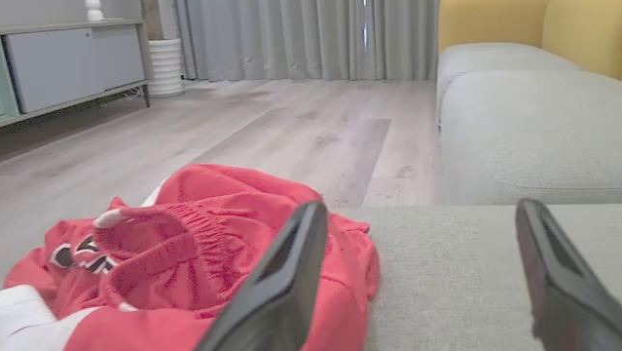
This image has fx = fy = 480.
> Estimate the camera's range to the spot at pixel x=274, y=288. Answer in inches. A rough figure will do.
3
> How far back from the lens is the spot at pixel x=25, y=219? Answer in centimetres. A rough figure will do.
158
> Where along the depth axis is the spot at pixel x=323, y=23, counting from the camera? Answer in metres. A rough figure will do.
3.76
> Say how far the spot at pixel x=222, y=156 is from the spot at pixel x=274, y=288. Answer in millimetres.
1965
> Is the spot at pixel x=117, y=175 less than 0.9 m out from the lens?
No.
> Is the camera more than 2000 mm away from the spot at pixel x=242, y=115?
Yes.
